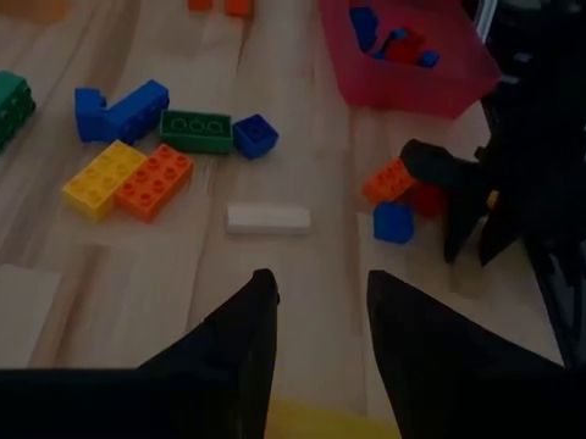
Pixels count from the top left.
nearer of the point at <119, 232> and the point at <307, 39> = the point at <119, 232>
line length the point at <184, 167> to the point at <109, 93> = 12.6 cm
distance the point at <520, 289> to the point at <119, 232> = 37.6 cm
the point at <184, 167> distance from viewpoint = 33.3 cm
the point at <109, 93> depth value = 38.0 cm
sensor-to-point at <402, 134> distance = 46.4 cm
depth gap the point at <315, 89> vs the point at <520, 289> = 7.6 cm
